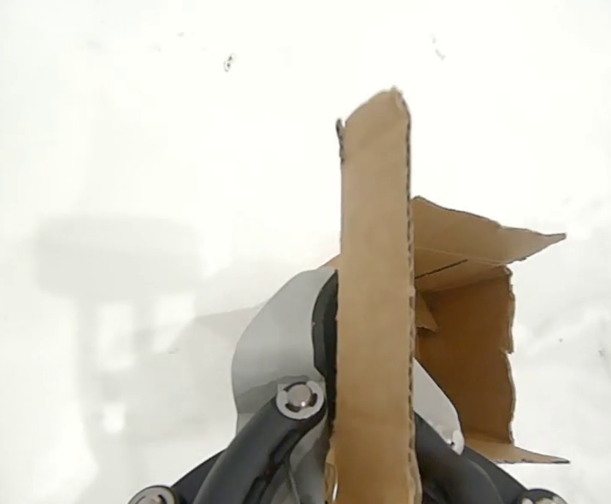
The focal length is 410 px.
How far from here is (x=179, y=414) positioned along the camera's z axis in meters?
0.199

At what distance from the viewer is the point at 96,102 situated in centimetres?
21.8

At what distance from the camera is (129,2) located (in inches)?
9.25

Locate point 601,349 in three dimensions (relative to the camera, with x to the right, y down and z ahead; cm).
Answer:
(25.5, 8.2, 31.9)

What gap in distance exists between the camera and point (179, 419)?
198 millimetres

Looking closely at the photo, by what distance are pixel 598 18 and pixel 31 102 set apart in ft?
1.641

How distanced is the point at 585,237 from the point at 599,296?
0.053 m

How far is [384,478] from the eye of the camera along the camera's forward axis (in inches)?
2.61

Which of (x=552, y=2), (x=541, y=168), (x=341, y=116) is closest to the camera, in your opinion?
(x=341, y=116)

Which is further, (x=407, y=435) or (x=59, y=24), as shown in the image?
(x=59, y=24)

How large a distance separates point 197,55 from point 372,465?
0.237 metres

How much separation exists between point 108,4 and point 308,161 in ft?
0.423

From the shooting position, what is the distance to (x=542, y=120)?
344 millimetres

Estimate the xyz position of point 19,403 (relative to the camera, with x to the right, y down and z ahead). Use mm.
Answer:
(-125, 65, 178)

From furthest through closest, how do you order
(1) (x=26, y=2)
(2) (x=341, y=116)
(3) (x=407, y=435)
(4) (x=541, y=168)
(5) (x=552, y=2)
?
(5) (x=552, y=2) > (4) (x=541, y=168) > (2) (x=341, y=116) > (1) (x=26, y=2) > (3) (x=407, y=435)

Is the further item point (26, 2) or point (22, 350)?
point (26, 2)

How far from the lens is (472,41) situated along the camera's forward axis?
0.329 m

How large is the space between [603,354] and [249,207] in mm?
320

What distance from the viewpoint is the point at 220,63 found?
9.72 inches

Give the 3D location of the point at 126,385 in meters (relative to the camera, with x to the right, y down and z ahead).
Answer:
(-0.085, 0.063, 0.194)

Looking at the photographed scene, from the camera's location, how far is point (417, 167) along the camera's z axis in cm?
28.4

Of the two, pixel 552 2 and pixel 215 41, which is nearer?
pixel 215 41
